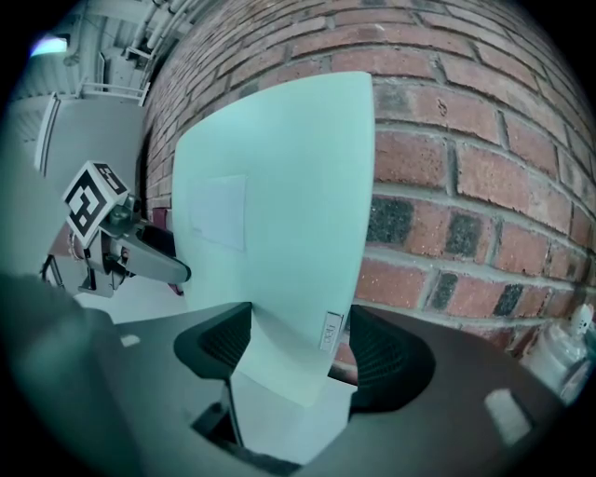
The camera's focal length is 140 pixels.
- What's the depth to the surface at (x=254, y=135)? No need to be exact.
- 8 cm.
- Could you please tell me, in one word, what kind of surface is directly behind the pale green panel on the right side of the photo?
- Brick
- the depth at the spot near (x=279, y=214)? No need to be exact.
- 8 cm.
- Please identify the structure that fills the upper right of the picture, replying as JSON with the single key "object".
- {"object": "brick wall"}
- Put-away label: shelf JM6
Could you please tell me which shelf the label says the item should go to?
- Shelf JM6
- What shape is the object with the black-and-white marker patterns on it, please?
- A cube
